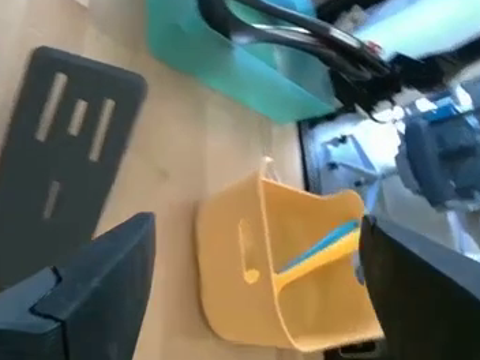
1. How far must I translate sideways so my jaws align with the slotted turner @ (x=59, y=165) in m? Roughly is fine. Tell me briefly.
For the slotted turner @ (x=59, y=165): 0.10 m to the left.
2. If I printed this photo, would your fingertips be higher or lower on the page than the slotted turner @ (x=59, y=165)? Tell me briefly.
In the photo, the fingertips appear lower than the slotted turner @ (x=59, y=165).
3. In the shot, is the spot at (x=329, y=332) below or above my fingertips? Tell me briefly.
The spot at (x=329, y=332) appears below the fingertips in the shot.
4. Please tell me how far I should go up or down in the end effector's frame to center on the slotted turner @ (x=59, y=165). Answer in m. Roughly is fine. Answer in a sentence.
The up/down offset of the slotted turner @ (x=59, y=165) from the tool axis, in the tool frame, is 0.04 m down.
